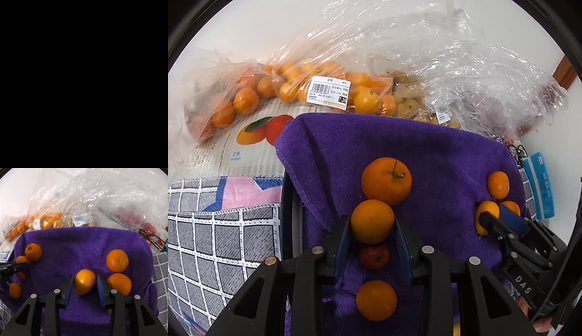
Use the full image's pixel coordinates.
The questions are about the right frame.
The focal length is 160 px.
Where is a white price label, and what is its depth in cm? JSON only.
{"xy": [329, 93], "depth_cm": 16.5}
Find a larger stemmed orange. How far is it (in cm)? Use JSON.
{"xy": [387, 180], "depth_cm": 12.1}
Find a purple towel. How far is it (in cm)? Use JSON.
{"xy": [439, 159], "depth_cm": 18.6}
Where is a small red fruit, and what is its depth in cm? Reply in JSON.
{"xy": [375, 255], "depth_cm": 11.2}
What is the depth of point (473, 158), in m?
0.195
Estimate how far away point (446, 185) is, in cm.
17.4
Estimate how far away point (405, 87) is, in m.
0.194
